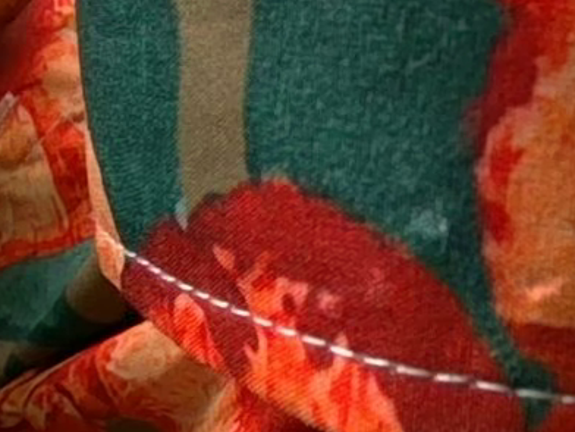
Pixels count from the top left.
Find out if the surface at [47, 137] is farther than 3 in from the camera yes
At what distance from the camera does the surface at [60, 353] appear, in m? I'd say 0.207 m.
